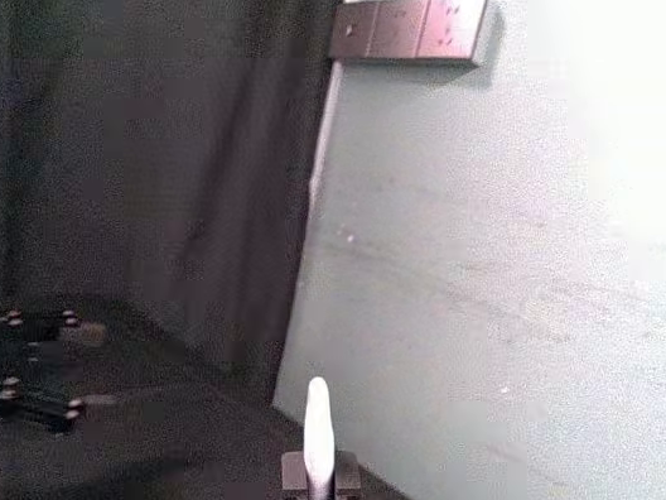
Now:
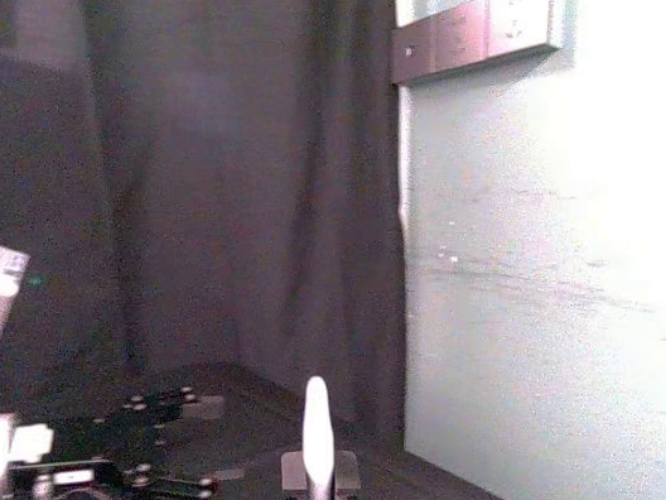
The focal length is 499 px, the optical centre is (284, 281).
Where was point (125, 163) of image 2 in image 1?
[36, 66]
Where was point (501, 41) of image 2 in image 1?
[432, 44]
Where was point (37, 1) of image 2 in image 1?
out of view
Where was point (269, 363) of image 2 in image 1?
[155, 305]
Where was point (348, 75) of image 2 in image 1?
[288, 36]
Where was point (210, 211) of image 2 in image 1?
[121, 139]
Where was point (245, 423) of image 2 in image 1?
[121, 359]
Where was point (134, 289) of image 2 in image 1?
[24, 204]
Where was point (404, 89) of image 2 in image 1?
[338, 65]
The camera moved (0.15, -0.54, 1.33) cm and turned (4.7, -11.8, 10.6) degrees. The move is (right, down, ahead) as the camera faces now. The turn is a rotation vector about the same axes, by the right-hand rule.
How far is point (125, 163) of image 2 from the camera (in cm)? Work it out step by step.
In image 1: (36, 66)
Lens distortion: small
With the camera's turn undone = (36, 66) rotated by (-4.7, 11.8, -10.6) degrees = (131, 162)
Shift in x = 131 − 125 = 6 px, too small to triangulate
Depth by eye ≈ 67.5 cm
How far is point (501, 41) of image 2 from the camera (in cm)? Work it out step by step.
In image 1: (432, 44)
Lens distortion: small
With the camera's turn undone = (432, 44) rotated by (-4.7, 11.8, -10.6) degrees = (498, 43)
Shift in x = 498 − 501 = -3 px, too small to triangulate
Depth by eye ≈ 62.8 cm
